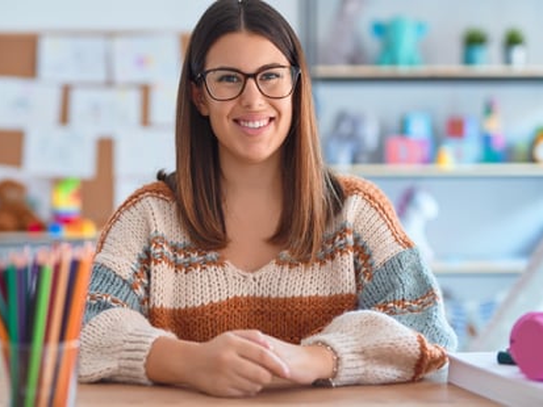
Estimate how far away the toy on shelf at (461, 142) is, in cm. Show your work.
Opposite edges: (461, 115), (461, 163)
Actual size ≈ 19.6 cm
Apparent size = 163 - 115 = 48 px
Focal length ≈ 1010 px
Depth = focal length × actual size / apparent size = 1010 × 19.6 / 48 = 412.4 cm
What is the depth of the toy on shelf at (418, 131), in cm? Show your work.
Opposite edges: (420, 111), (426, 162)
Actual size ≈ 21.0 cm
Apparent size = √((426 - 420)² + (162 - 111)²) = 51 px
Depth = focal length × actual size / apparent size = 1010 × 21.0 / 51 = 415.9 cm
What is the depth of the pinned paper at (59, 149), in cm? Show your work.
Opposite edges: (23, 152), (95, 152)
Actual size ≈ 30.4 cm
Apparent size = 95 - 23 = 72 px
Depth = focal length × actual size / apparent size = 1010 × 30.4 / 72 = 426.4 cm
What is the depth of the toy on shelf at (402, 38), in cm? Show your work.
Opposite edges: (371, 29), (426, 29)
Actual size ≈ 22.2 cm
Apparent size = 426 - 371 = 55 px
Depth = focal length × actual size / apparent size = 1010 × 22.2 / 55 = 407.7 cm
